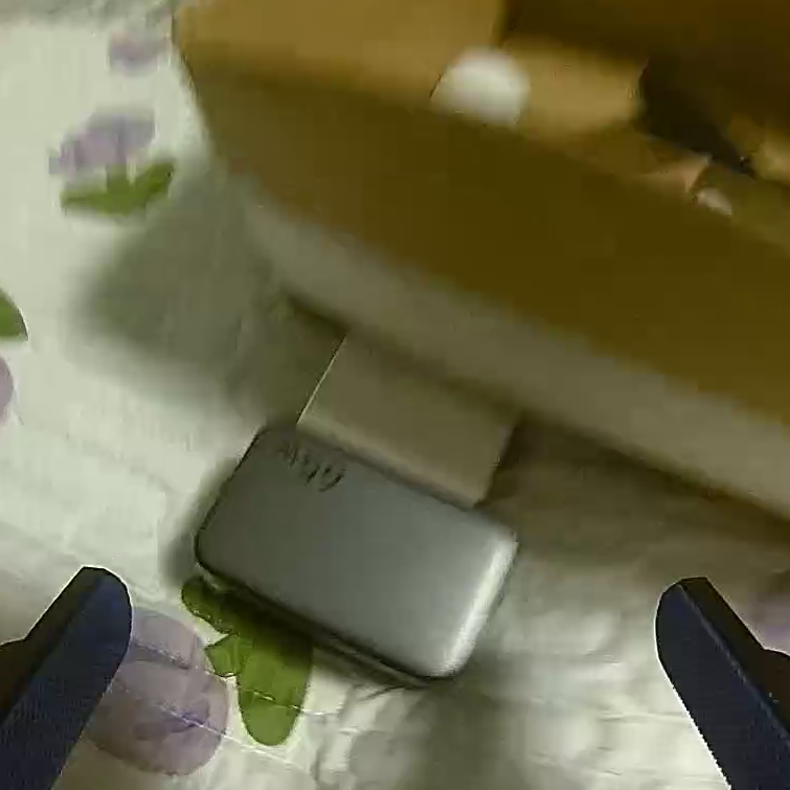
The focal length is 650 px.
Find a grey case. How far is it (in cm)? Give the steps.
Location: (358, 555)
Edge pixels: (221, 492), (488, 615)
Span in the image = √((488 − 221)² + (615 − 492)²) = 294 px
True span ≈ 6.6 cm
Depth = focal length × true span ÷ span in the image = 650 × 6.6 ÷ 294 = 14.6 cm
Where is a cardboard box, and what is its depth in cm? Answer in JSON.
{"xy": [776, 356], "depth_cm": 9.6}
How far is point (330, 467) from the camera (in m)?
0.15
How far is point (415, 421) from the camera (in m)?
0.17
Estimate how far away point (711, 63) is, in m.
0.22
